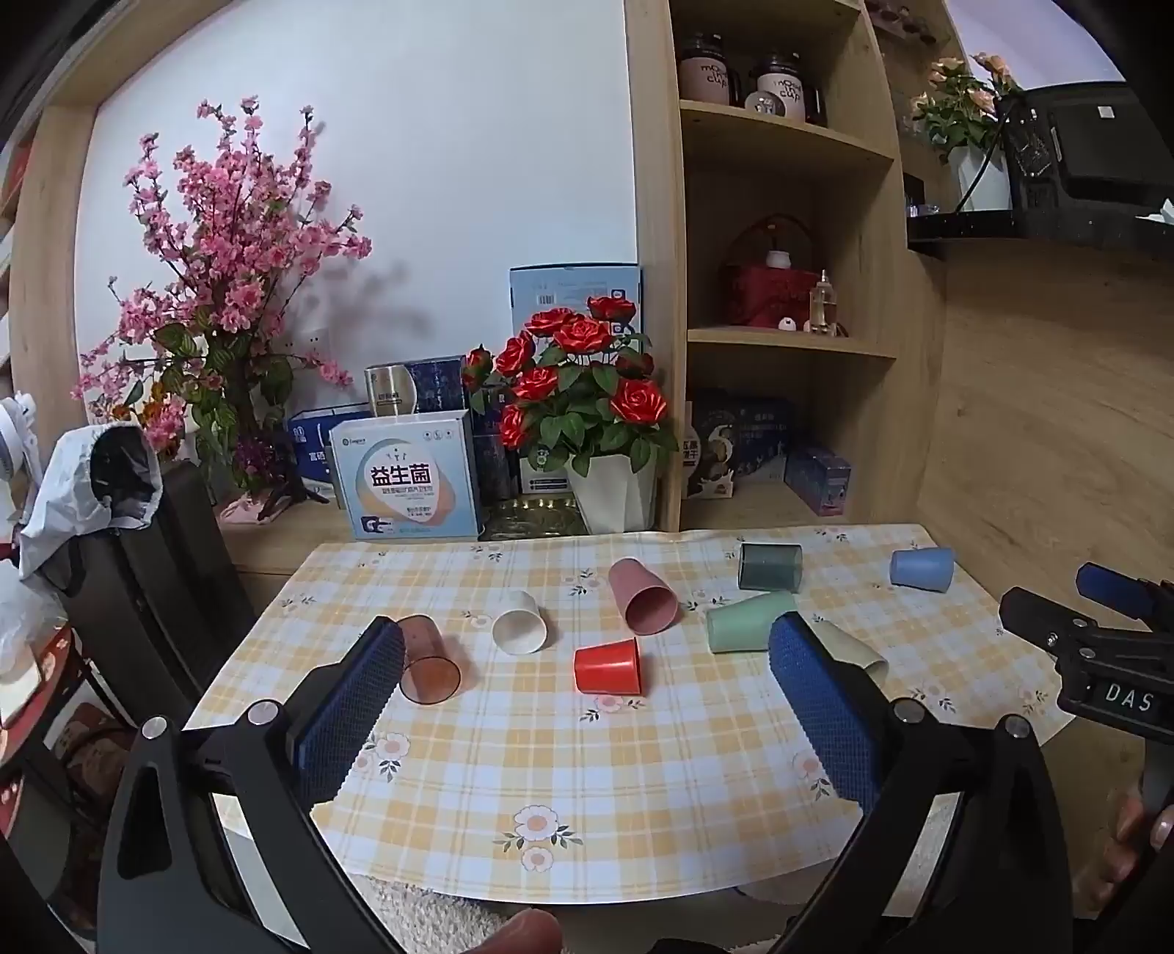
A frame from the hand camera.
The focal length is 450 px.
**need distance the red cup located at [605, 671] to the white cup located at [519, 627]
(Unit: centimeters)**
13.3

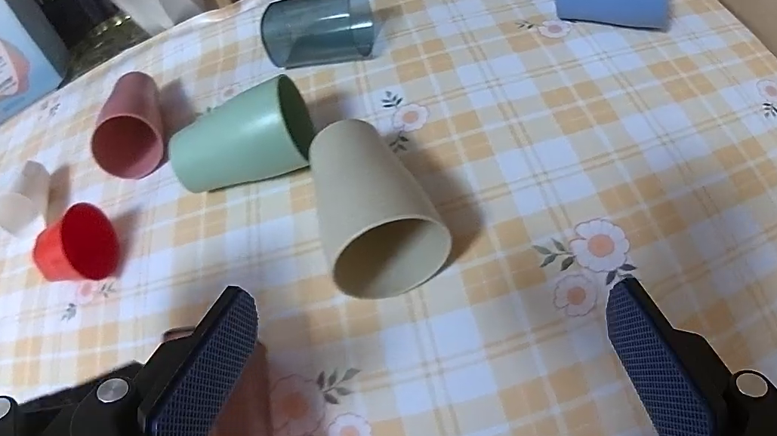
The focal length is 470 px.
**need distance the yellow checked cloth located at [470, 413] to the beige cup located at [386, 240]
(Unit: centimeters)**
12.1

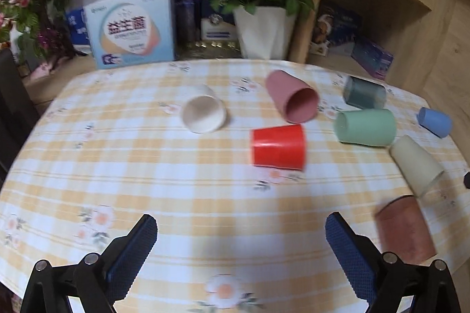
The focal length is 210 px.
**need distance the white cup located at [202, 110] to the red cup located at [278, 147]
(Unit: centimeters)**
13.3

